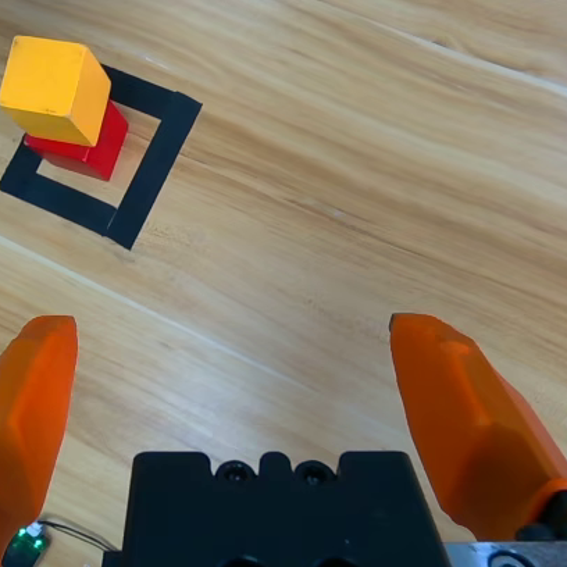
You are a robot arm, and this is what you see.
Q: Measure the width of the yellow cube at (56, 86) from the image. Tell me briefly.
A: roughly 5.3 centimetres
Q: From where this photo was taken, how far away is the yellow cube at (56, 86)? Answer in a sentence.
A: It's roughly 26.7 centimetres from the lens.
